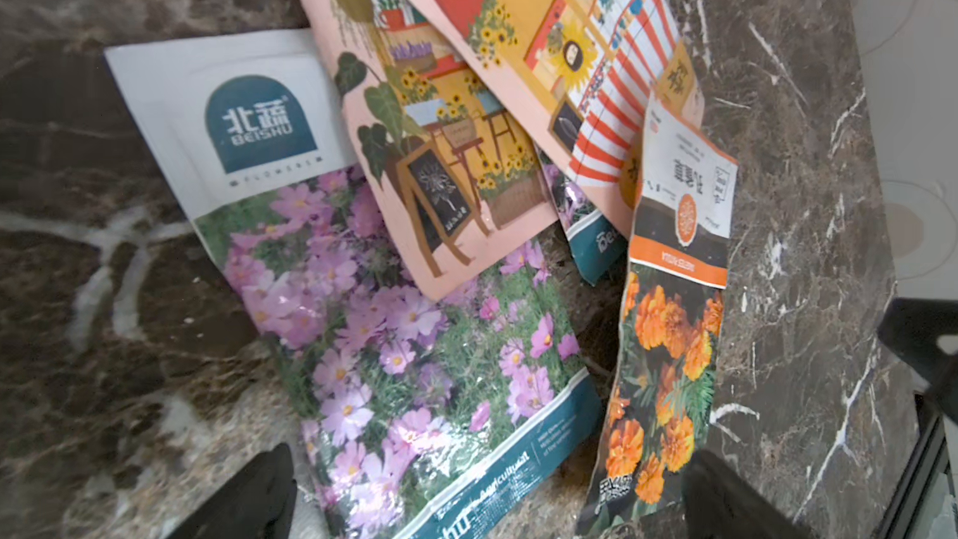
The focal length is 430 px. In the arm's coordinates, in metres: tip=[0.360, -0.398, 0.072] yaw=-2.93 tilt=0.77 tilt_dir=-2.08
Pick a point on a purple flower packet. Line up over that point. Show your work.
Purple flower packet: pixel (392, 356)
Spot straight below the gripper: (401, 415)
Offset right in the picture ≈ -0.003 m
Offset up in the picture ≈ 0.017 m
Picture right, in the arm's axes = (cos(yaw), sin(yaw)) = (cos(-2.93), sin(-2.93)) = (-0.978, -0.210)
Picture up, in the arm's axes = (-sin(yaw), cos(yaw)) = (0.210, -0.978)
Move = offset right × picture right + offset up × picture up = -0.003 × (-0.978, -0.210) + 0.017 × (0.210, -0.978) = (0.007, -0.016) m
Goal = tip + move = (0.360, -0.398) + (0.007, -0.016) = (0.367, -0.414) m
Length of the move = √(0.007² + (-0.016)²) = 0.017 m
Lined up before the move (within 0.02 m)? 0.017 < 0.02, so yes
